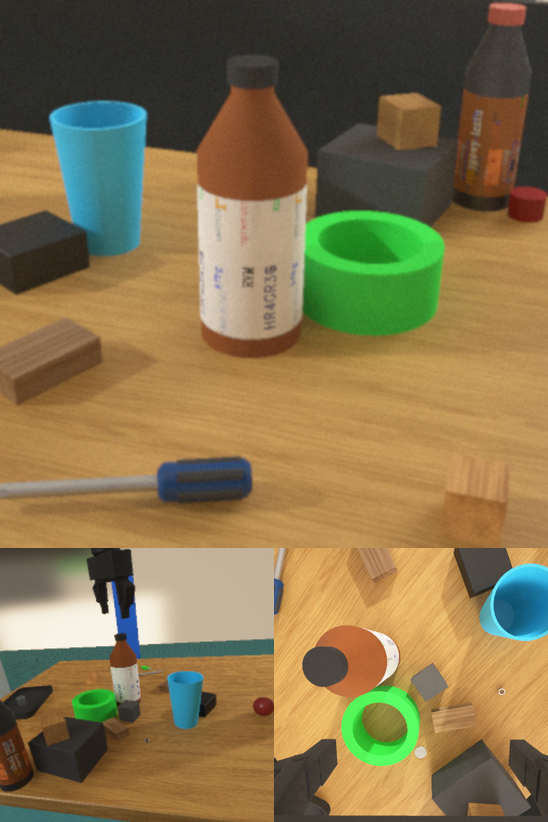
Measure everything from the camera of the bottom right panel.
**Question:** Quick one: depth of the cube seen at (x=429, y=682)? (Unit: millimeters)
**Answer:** Close to 328 millimeters.

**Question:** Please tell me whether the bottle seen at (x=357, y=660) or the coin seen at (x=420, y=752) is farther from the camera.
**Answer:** That would be the coin.

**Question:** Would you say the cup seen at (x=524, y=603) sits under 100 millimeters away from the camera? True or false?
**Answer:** false

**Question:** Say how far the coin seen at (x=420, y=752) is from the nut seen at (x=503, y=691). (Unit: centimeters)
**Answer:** Close to 16.0 centimeters.

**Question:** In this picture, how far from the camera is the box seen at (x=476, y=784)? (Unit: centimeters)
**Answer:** 31.8 centimeters, roughly.

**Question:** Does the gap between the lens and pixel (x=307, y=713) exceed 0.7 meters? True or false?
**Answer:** false

